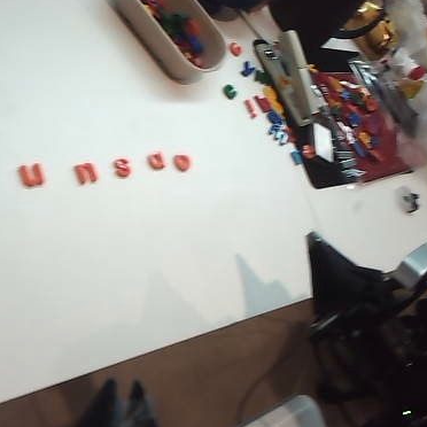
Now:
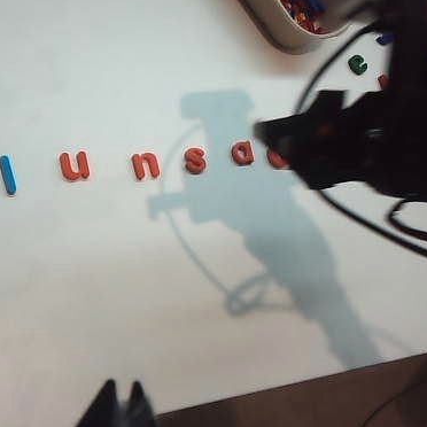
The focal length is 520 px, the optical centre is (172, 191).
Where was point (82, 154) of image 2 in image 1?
[36, 165]
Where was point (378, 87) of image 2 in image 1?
[245, 108]
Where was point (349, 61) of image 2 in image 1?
[223, 89]
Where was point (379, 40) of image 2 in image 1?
[242, 73]
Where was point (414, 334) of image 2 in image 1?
[288, 289]
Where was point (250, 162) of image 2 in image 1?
[163, 167]
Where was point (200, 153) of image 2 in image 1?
[125, 161]
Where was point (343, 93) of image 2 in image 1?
moved
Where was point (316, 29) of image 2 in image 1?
[199, 64]
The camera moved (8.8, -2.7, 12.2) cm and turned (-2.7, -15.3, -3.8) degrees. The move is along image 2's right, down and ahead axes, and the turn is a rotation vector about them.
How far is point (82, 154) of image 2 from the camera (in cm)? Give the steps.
In image 1: (36, 165)
Lens distortion: small
With the camera's turn undone = (36, 165) rotated by (2.7, 15.3, 3.8) degrees = (180, 137)
Parallax in x = 180 − 82 = 98 px
Pixels from centre = 180 − 172 = 8 px
Depth = (focal length × move right − pixels from centre × move ahead) / parallax = (520 × 8.8 − 8 × 12.2) / 98 = (4576 − 97.6) / 98 = 4478.4 / 98 = 45.7 cm
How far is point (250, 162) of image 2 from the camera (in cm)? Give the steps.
In image 1: (163, 167)
Lens distortion: small
With the camera's turn undone = (163, 167) rotated by (2.7, 15.3, 3.8) degrees = (307, 145)
Parallax in x = 307 − 250 = 57 px
Pixels from centre = 307 − 172 = 135 px
Depth = (focal length × move right − pixels from centre × move ahead) / parallax = (520 × 8.8 − 135 × 12.2) / 57 = (4576 − 1647) / 57 = 2929 / 57 = 51.4 cm
